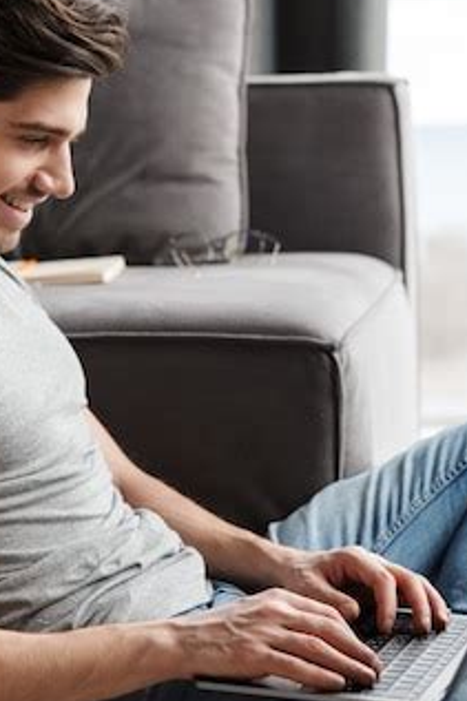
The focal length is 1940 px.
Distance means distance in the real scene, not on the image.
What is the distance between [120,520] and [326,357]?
45cm

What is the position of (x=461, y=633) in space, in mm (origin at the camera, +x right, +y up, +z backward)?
(199, -247, -1711)

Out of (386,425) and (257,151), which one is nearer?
(386,425)

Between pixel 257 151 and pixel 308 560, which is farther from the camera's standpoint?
pixel 257 151

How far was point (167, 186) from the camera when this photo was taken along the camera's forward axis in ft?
9.46

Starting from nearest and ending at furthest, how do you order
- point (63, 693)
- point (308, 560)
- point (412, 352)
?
1. point (63, 693)
2. point (308, 560)
3. point (412, 352)

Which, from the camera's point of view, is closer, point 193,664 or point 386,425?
point 193,664

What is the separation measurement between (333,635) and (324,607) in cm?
3

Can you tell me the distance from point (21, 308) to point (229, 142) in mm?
1204

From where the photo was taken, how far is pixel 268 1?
3969mm

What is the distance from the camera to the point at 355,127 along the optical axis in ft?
10.1

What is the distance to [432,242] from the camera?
14.1 feet

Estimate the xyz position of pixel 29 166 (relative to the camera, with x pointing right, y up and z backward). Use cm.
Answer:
(-17, 15, -160)

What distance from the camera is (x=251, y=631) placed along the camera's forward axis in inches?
58.9

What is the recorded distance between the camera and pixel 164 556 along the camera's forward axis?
1.82 m

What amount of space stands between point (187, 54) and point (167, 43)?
0.11 feet

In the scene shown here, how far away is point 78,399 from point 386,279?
1.09 meters

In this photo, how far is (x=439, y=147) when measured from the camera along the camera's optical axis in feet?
13.9

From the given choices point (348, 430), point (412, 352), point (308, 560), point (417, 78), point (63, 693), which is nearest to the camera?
point (63, 693)

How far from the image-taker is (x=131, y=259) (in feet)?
9.49

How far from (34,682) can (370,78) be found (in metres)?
1.79

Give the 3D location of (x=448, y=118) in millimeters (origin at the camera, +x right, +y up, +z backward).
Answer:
(465, 504, -4217)

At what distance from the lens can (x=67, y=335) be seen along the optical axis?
2217 millimetres
